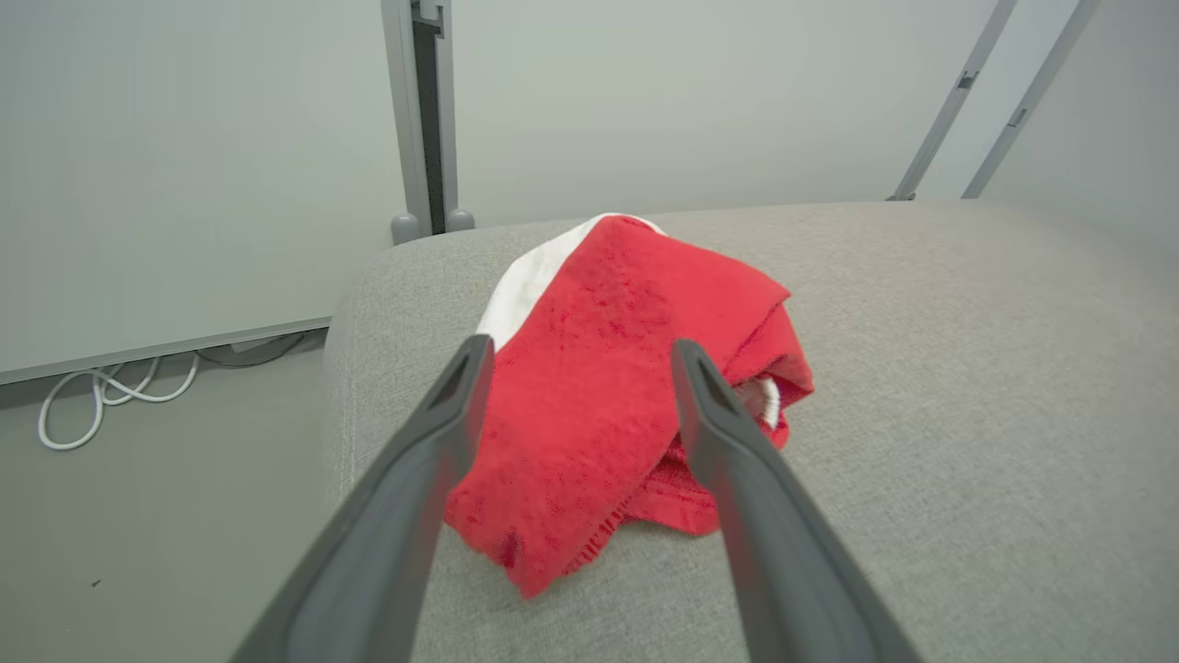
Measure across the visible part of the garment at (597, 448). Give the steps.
True size ≈ 14.7 cm
Opposite edges: (522, 594), (701, 248)
Size in pixels = √((701 - 522)² + (594 - 248)²) = 390 px
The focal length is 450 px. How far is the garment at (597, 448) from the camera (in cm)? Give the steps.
Depth = focal length · true size / size in pixels = 450 · 14.7 / 390 = 17.0 cm
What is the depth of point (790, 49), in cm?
72.0
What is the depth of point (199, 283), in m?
0.590
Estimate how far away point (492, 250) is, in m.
0.381
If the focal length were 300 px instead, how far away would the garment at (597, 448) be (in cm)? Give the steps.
Depth = focal length · true size / size in pixels = 300 · 14.7 / 390 = 11.3 cm
